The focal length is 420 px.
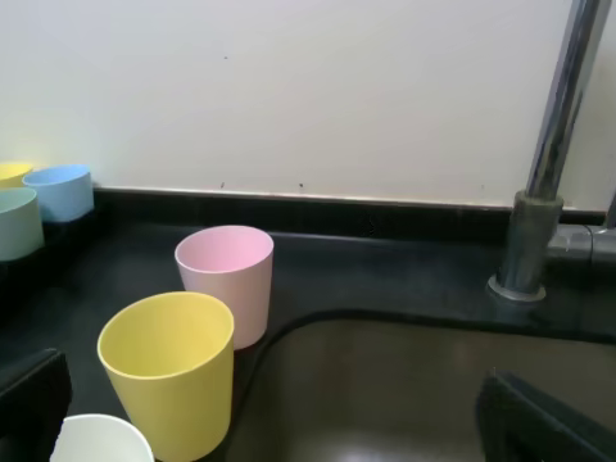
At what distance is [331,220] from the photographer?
0.504m

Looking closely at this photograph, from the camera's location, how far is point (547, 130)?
34.2cm

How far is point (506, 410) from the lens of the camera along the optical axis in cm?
8.9

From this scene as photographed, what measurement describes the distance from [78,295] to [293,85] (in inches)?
12.33

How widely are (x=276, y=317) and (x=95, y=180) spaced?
1.134ft

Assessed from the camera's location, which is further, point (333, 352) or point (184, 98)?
point (184, 98)

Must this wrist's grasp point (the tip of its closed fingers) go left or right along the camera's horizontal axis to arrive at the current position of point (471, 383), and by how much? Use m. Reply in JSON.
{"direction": "right", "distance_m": 0.127}

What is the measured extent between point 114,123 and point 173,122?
8.0 cm

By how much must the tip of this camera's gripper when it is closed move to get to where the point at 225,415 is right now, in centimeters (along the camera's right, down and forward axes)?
(-4.3, 7.8, 15.7)

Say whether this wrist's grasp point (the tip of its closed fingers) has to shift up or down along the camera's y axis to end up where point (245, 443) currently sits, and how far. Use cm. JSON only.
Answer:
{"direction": "down", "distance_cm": 10.0}

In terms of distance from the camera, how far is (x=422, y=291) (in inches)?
16.03

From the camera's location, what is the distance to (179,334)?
273 mm

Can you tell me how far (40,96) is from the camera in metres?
0.504

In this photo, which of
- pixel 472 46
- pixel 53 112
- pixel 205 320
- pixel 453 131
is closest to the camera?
pixel 205 320

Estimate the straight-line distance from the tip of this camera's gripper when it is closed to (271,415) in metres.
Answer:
0.209

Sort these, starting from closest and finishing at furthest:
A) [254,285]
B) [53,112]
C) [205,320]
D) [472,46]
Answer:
[205,320] → [254,285] → [472,46] → [53,112]

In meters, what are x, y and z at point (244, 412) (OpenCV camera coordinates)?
(-0.044, 0.124, 0.283)

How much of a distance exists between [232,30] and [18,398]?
0.443 metres

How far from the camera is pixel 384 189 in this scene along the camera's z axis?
0.501m

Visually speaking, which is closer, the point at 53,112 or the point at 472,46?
the point at 472,46

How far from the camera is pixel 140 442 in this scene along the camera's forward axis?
0.734 ft

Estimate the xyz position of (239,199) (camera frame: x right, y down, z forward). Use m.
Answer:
(-0.085, -0.039, 0.512)

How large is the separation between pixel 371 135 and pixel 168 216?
271mm

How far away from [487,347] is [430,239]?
0.167m

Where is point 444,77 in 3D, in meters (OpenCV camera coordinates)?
(0.138, -0.156, 0.441)

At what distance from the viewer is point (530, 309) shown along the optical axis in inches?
15.21
